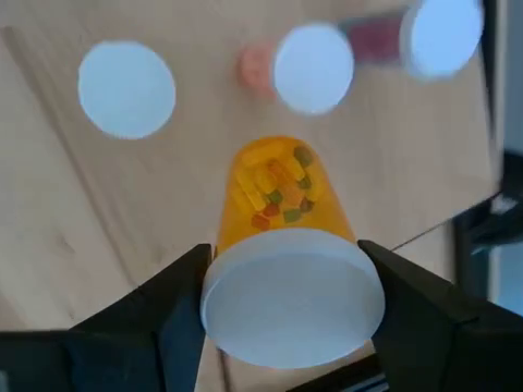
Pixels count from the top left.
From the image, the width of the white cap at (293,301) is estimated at 4.2 cm.
